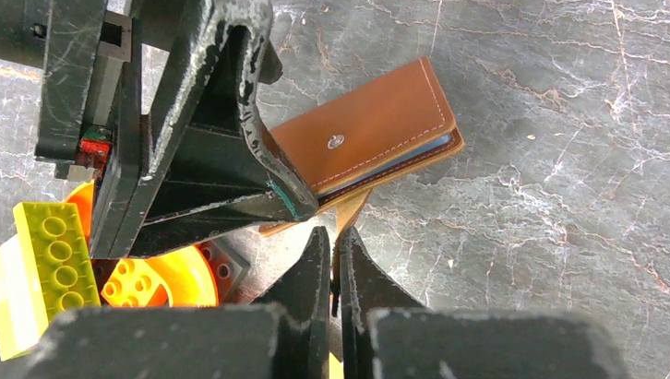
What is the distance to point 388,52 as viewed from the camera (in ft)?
0.734

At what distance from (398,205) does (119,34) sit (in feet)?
0.495

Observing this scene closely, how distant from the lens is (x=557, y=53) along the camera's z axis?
194mm

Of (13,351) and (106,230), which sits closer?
(106,230)

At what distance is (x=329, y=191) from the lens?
0.568 feet

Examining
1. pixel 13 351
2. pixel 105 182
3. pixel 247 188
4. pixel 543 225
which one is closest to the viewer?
pixel 105 182

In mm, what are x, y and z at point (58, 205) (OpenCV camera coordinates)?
(-173, 10, 251)

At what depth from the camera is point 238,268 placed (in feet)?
0.790

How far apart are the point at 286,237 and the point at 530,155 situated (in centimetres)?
14.1

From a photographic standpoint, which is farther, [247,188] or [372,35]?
[372,35]

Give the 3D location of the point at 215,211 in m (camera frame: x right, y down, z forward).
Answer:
(-0.044, 0.008, 0.148)

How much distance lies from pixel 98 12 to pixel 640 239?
22.3 cm

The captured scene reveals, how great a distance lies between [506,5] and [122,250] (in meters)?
0.208

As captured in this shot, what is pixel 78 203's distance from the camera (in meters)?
0.261

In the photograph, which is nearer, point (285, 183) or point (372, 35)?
point (285, 183)

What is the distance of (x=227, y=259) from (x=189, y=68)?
184 mm

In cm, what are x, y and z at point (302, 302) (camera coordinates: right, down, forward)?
(-0.7, 2.3, 8.0)

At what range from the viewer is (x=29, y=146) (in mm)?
323

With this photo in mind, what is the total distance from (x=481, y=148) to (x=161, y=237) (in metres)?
0.155

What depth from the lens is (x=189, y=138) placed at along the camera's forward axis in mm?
114

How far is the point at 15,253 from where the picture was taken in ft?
0.759

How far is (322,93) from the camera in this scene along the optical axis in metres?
0.237

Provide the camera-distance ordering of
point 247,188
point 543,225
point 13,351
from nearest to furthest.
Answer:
point 247,188 → point 543,225 → point 13,351
